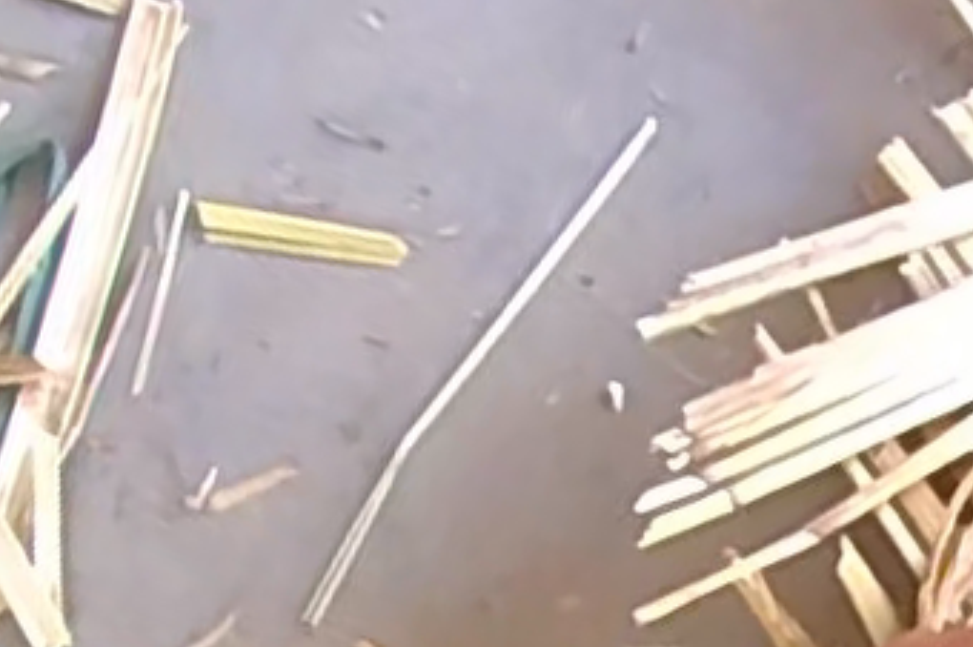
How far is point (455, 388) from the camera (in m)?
0.56
